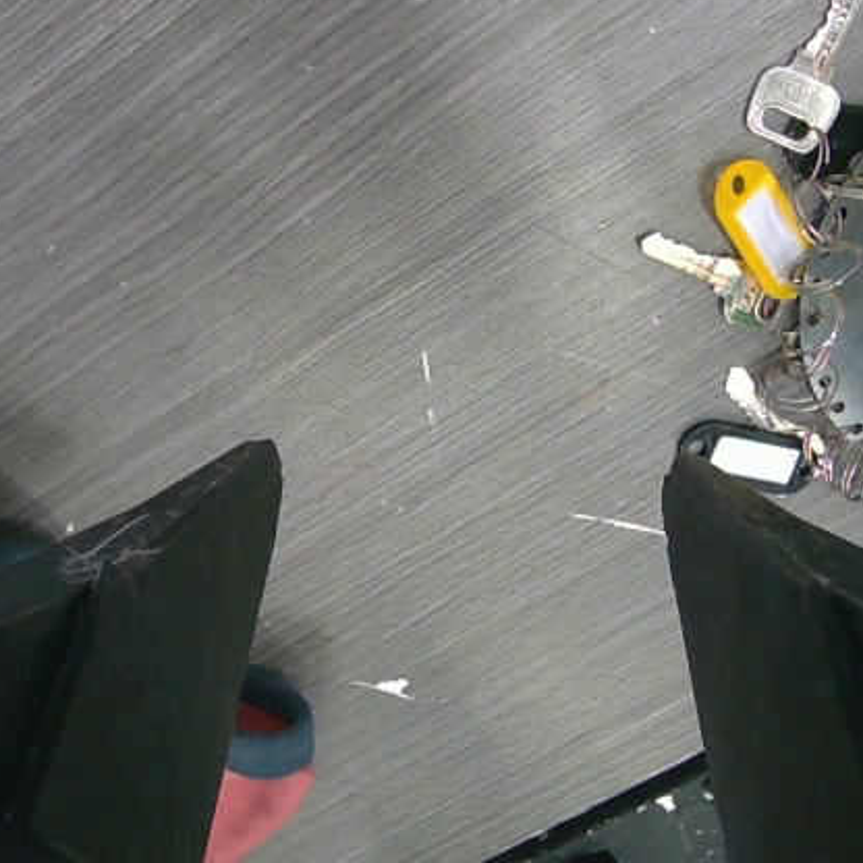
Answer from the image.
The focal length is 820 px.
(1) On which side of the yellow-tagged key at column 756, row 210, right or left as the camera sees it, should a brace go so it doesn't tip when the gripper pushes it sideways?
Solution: Right
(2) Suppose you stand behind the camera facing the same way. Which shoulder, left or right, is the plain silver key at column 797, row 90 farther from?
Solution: Left
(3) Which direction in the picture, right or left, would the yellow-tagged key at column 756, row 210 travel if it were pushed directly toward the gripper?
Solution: Left
